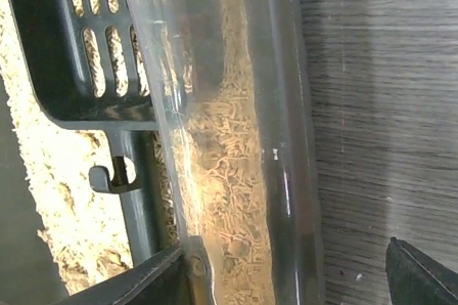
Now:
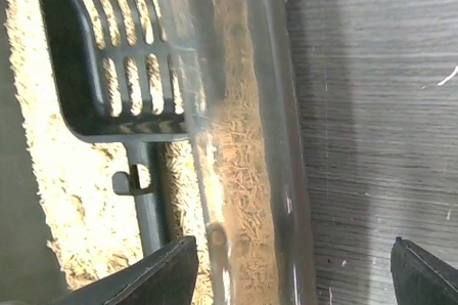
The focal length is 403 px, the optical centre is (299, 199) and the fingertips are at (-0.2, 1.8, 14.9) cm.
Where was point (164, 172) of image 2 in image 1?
[153, 164]
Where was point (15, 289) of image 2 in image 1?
[12, 278]
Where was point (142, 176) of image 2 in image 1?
[128, 168]
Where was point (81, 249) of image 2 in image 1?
[72, 240]
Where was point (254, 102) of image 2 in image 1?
[250, 88]
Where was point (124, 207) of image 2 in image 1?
[113, 200]
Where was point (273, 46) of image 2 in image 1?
[273, 17]
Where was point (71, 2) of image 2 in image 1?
out of view
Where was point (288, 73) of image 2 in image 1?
[294, 51]
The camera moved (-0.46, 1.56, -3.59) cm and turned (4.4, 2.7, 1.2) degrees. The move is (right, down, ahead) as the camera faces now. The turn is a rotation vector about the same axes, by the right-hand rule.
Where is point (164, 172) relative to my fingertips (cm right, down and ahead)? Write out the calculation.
Same point in image 1: (153, 164)
Lens distortion: small
With the camera's turn undone = (153, 164) rotated by (-4.4, -2.7, -1.2) degrees = (131, 198)
Disparity in x = 131 - 164 = -33 px
Pixels from centre = 131 - 299 = -168 px
Depth = (focal length * move right - pixels from centre * move ahead) / disparity = (403 * (-0.46) - (-168) * (-3.59)) / (-33) = (-185.38 - 603.12) / (-33) = -788.5 / (-33) = 23.9 cm
Right of the camera = (x - centre x) * depth / focal length = (164 - 299) * 23.9 / 403 = -8.0 cm
Down from the camera = (y - centre y) * depth / focal length = (172 - 199) * 23.9 / 403 = -1.6 cm
Offset = (right, down, depth) - fingertips = (-8.0, -1.6, 23.9) - (-0.2, 1.8, 14.9) = (-7.8, -3.4, 9.0) cm
Between the fingers? no
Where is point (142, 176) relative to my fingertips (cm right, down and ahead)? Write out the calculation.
Same point in image 1: (128, 168)
Lens distortion: small
With the camera's turn undone = (128, 168) rotated by (-4.4, -2.7, -1.2) degrees = (105, 203)
Disparity in x = 105 - 142 = -37 px
Pixels from centre = 105 - 299 = -194 px
Depth = (focal length * move right - pixels from centre * move ahead) / disparity = (403 * (-0.46) - (-194) * (-3.59)) / (-37) = (-185.38 - 696.46) / (-37) = -881.84 / (-37) = 23.8 cm
Right of the camera = (x - centre x) * depth / focal length = (142 - 299) * 23.8 / 403 = -9.3 cm
Down from the camera = (y - centre y) * depth / focal length = (176 - 199) * 23.8 / 403 = -1.4 cm
Offset = (right, down, depth) - fingertips = (-9.3, -1.4, 23.8) - (-0.2, 1.8, 14.9) = (-9.1, -3.2, 8.9) cm
Between the fingers? no
